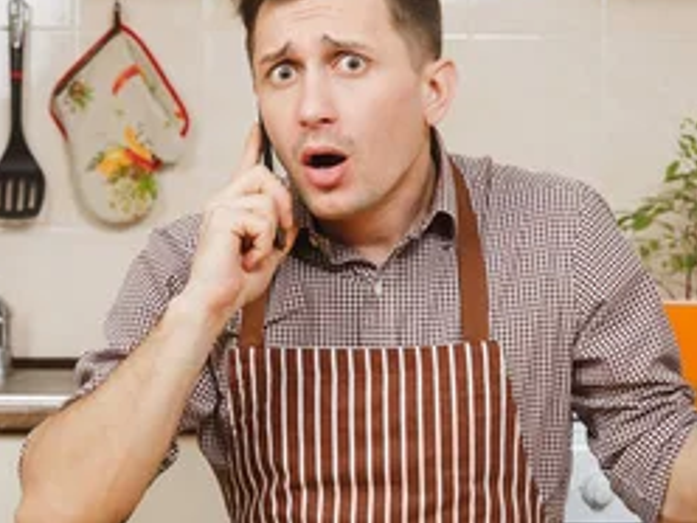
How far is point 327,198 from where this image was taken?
6.74 ft

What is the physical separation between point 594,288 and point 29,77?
1.71 meters

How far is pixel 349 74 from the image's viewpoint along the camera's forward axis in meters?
2.07

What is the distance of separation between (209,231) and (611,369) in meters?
0.56

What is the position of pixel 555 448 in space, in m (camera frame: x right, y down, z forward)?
(0.24, 0.22, 2.19)

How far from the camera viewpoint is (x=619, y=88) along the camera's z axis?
3623 mm

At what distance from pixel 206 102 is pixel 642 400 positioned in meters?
1.65

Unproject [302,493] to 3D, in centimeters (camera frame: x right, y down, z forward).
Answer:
(-5, 25, 203)

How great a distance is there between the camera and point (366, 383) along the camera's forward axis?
2063mm

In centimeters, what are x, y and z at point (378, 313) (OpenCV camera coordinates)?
(3, 6, 219)

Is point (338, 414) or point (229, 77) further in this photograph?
point (229, 77)

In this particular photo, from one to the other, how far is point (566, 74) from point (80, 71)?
928 millimetres

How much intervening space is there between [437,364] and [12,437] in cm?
112

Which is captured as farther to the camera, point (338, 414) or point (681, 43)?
point (681, 43)

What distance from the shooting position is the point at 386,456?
2035mm

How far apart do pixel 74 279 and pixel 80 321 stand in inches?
3.2

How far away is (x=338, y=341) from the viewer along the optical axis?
220cm

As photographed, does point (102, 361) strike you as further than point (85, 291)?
No

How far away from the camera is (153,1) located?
360 centimetres

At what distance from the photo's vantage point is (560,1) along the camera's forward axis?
3.61 meters

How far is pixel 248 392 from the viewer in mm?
2081
